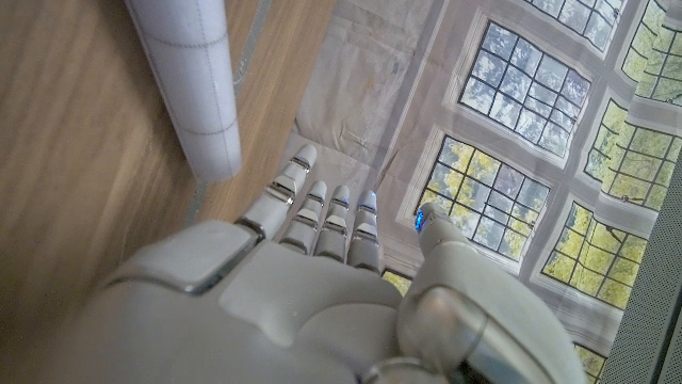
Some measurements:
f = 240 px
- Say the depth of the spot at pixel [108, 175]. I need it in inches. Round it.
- I'd say 5 in.
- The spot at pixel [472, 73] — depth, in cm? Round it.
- Estimated at 48 cm.
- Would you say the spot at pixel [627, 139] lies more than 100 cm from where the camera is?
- no
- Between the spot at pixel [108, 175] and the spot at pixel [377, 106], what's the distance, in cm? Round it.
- The distance is about 43 cm.
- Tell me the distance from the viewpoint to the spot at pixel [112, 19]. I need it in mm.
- Around 98 mm.
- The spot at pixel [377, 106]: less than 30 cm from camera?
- no
